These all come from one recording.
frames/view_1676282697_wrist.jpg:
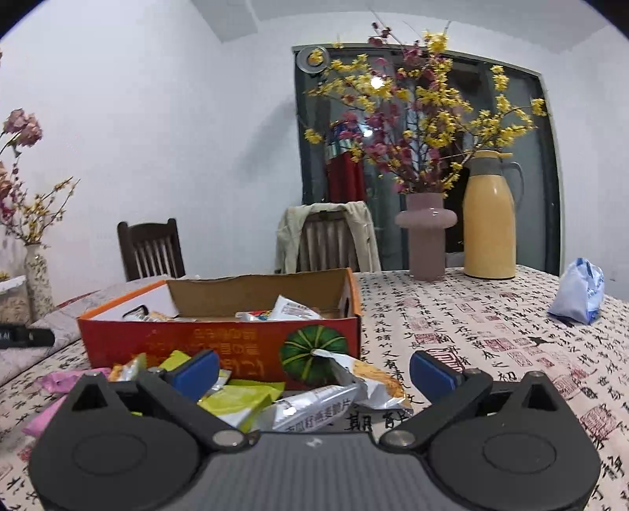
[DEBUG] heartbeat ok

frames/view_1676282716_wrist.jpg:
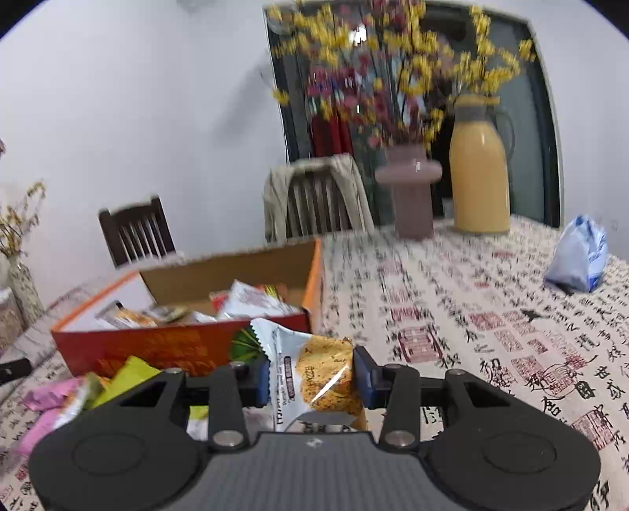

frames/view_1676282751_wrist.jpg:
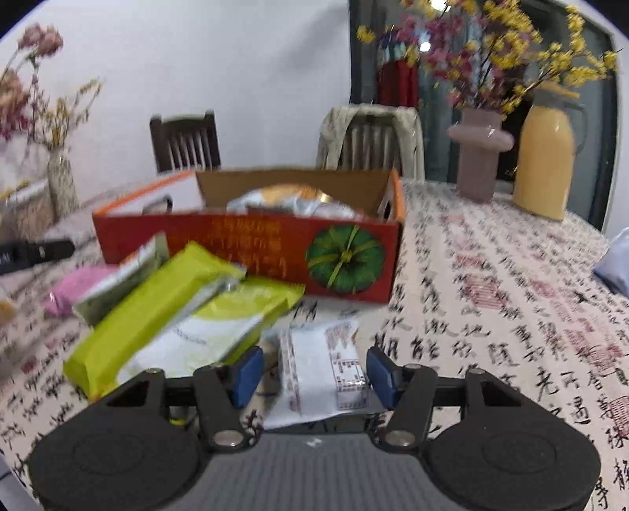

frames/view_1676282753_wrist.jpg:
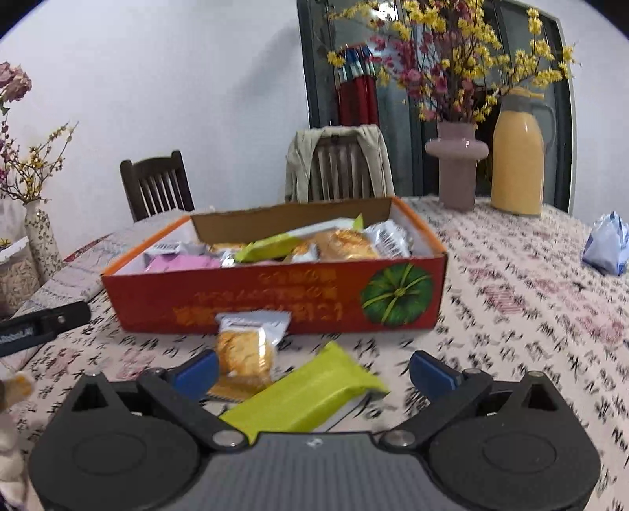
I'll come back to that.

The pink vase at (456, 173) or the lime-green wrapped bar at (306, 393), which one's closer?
the lime-green wrapped bar

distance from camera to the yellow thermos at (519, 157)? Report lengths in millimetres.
498 mm

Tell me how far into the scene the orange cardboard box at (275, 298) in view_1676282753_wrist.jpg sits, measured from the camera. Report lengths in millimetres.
232 mm

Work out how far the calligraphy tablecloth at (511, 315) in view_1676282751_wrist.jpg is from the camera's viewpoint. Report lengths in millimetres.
210 mm

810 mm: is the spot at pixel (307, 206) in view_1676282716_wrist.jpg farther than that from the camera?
yep

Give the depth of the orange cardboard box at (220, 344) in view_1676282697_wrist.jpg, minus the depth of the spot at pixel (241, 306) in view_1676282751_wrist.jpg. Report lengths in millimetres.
58 mm

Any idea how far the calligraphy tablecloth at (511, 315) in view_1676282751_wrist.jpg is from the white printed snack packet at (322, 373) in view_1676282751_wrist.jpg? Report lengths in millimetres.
188 mm

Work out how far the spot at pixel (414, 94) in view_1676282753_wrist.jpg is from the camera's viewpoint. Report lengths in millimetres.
505 mm

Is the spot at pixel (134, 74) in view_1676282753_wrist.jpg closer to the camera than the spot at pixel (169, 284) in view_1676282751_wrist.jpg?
nope

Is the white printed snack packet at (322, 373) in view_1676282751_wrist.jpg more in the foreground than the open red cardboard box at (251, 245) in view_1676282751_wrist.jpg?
yep

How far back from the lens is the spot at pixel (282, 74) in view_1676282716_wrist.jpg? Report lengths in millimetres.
1725 mm

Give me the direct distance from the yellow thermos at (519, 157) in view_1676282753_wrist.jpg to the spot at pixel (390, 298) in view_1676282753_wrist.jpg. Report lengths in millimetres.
570 mm

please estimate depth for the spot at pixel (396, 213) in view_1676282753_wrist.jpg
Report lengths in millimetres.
370 mm

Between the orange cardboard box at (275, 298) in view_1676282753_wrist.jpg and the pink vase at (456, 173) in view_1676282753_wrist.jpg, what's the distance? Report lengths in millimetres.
538 mm

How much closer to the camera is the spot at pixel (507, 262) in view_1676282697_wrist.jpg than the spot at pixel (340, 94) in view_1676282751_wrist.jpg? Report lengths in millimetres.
1101 mm

